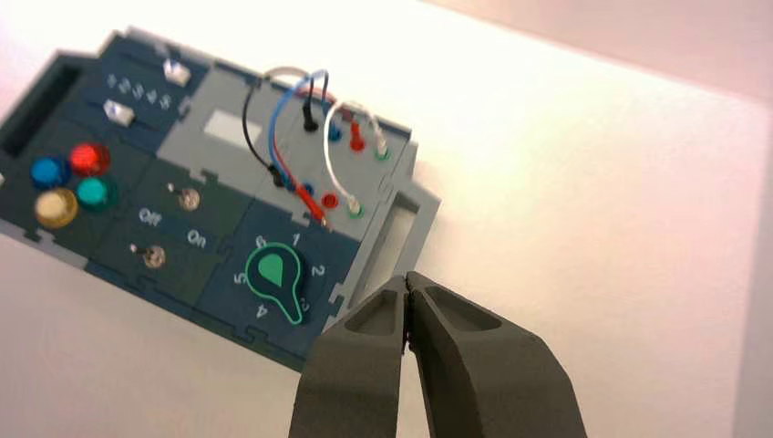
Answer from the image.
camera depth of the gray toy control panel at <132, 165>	33.3 cm
